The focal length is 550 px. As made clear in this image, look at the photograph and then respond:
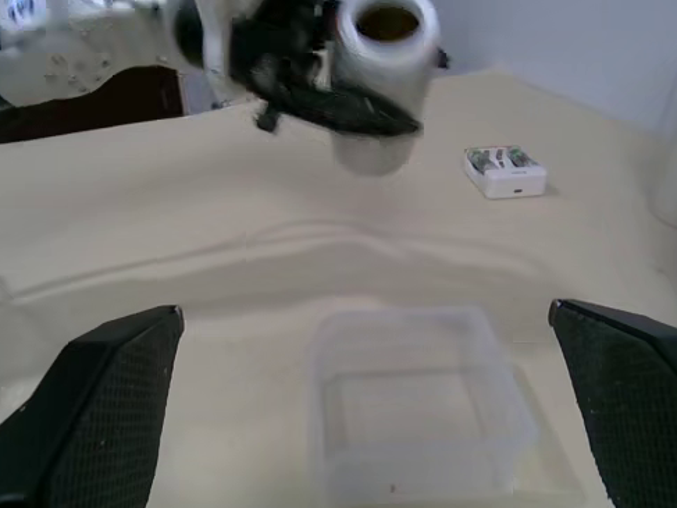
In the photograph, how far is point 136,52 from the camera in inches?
11.69

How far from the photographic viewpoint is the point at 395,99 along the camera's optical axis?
26.8 centimetres

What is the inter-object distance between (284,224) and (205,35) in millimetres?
237

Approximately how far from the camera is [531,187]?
54.2cm

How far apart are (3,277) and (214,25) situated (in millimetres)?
287

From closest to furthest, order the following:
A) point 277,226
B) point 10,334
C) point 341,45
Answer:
point 341,45, point 10,334, point 277,226

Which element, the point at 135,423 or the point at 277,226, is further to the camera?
the point at 277,226

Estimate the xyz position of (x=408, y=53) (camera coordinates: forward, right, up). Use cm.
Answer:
(24.8, 3.1, 8.9)

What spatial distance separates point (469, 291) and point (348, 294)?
0.297 ft

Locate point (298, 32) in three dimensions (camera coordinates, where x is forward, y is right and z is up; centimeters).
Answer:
(27.5, -2.0, 10.9)

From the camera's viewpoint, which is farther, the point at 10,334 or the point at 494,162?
the point at 494,162

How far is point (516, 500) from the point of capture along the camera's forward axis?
266 millimetres

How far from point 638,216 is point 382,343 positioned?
0.306 metres

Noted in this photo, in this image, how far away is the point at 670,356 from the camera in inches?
2.83

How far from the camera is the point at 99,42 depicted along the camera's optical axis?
0.288 m

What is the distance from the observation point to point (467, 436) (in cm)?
29.9

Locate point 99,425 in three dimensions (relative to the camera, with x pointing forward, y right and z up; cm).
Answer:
(6.6, -2.9, -2.1)

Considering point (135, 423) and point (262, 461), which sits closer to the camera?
point (135, 423)

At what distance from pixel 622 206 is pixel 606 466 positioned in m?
0.510

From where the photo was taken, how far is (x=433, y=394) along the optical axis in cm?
32.5

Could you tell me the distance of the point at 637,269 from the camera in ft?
1.441

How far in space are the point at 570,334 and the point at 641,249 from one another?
42.7cm

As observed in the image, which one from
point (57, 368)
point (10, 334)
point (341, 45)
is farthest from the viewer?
point (10, 334)
